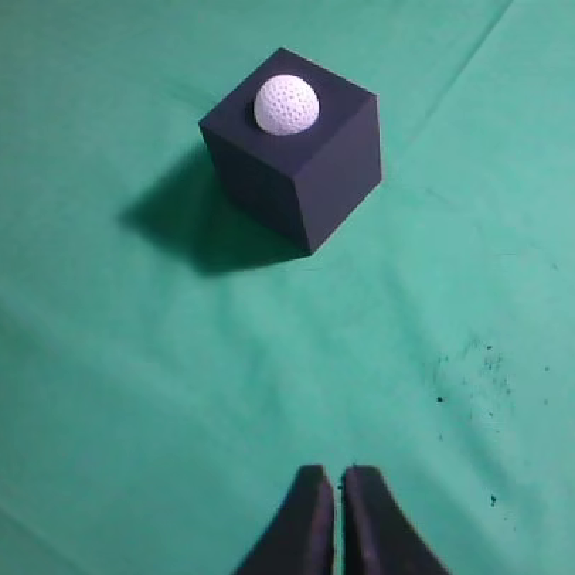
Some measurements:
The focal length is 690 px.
To grasp the ball, what opening width is needed? (in cm) 3.9 cm
Can you tell how far the ball is from the camera? (in cm) 41.3 cm
